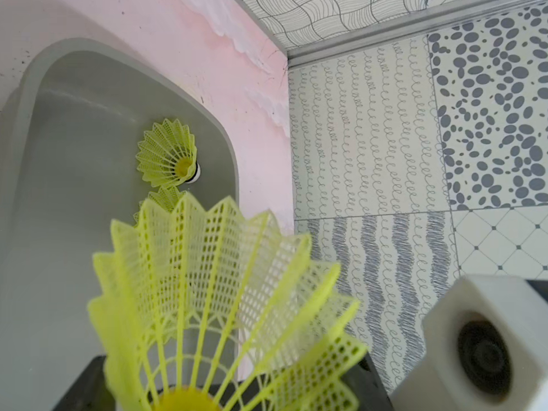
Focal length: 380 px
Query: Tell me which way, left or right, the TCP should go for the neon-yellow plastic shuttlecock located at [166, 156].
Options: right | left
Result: left
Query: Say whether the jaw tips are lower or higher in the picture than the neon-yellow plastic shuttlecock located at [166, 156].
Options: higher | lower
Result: lower
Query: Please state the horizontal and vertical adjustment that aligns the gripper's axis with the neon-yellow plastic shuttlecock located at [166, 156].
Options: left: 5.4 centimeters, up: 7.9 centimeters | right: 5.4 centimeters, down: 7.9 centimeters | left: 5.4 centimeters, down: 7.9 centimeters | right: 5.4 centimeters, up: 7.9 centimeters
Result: left: 5.4 centimeters, down: 7.9 centimeters
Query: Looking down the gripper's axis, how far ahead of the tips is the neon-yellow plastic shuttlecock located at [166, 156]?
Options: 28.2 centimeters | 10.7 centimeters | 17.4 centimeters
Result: 28.2 centimeters
